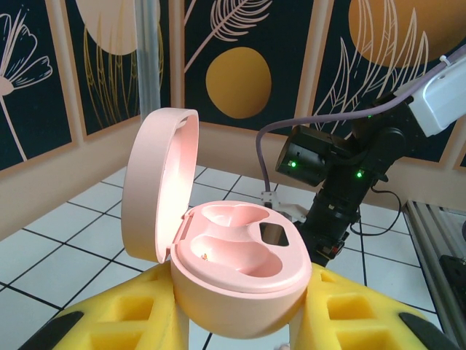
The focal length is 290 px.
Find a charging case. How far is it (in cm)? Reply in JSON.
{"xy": [240, 286], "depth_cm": 6.6}
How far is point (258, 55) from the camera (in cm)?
70.1
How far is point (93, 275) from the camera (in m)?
0.44
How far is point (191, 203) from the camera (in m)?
0.64
